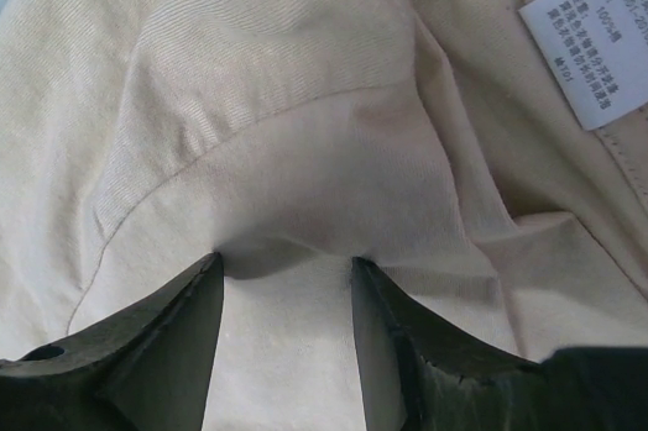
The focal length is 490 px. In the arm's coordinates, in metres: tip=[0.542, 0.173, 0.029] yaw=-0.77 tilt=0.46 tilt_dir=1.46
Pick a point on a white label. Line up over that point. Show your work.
White label: pixel (610, 29)
Where the gripper would land: (291, 255)
Offset right in the image ≈ 0.073 m
Offset up in the image ≈ 0.071 m
Image right, in the arm's axes = (cos(yaw), sin(yaw)) = (cos(-0.77), sin(-0.77)) = (0.718, -0.696)
Image up, in the arm's axes = (-sin(yaw), cos(yaw)) = (0.696, 0.718)
Move = offset right × image right + offset up × image up = 0.073 × (0.718, -0.696) + 0.071 × (0.696, 0.718) = (0.102, 0.000) m
New position = tip + move = (0.542, 0.173) + (0.102, 0.000) = (0.644, 0.173) m
Distance to move = √(0.102² + 0.000²) = 0.102 m
Lined up to begin with (within 0.02 m)? 0.102 ≥ 0.02, so no
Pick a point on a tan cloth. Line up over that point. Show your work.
Tan cloth: pixel (294, 93)
Where the gripper would land: (291, 255)
Offset right in the image ≈ 0.004 m
Offset up in the image ≈ 0.054 m
Image right, in the arm's axes = (cos(yaw), sin(yaw)) = (cos(-0.77), sin(-0.77)) = (0.718, -0.696)
Image up, in the arm's axes = (-sin(yaw), cos(yaw)) = (0.696, 0.718)
Move = offset right × image right + offset up × image up = 0.004 × (0.718, -0.696) + 0.054 × (0.696, 0.718) = (0.040, 0.036) m
New position = tip + move = (0.542, 0.173) + (0.040, 0.036) = (0.582, 0.209) m
Distance to move = √(0.040² + 0.036²) = 0.054 m
Lined up to begin with (within 0.02 m)? 0.054 ≥ 0.02, so no
